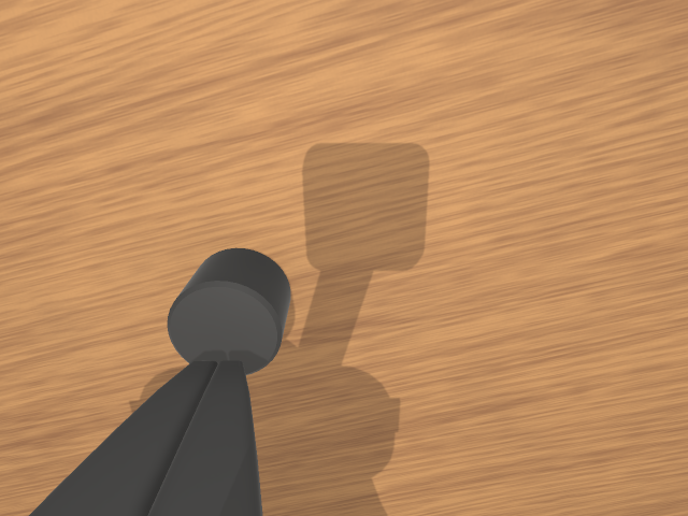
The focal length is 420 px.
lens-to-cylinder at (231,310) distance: 110 mm
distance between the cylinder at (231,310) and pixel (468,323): 78 mm
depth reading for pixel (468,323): 140 mm
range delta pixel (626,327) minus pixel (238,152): 24 mm
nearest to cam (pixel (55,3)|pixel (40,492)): Pixel (55,3)
